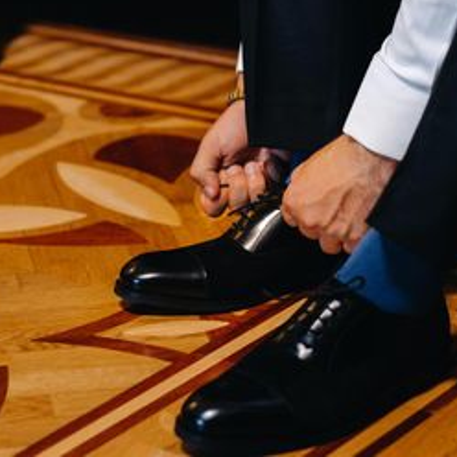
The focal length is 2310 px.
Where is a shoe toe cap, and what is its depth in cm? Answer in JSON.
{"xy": [233, 410], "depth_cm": 217.9}
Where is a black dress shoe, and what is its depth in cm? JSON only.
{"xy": [227, 268], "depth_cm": 249.7}
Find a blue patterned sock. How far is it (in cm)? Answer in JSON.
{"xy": [391, 275], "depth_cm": 223.6}
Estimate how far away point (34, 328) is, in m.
2.478
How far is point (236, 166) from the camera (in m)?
2.549
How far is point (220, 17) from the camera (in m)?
3.635
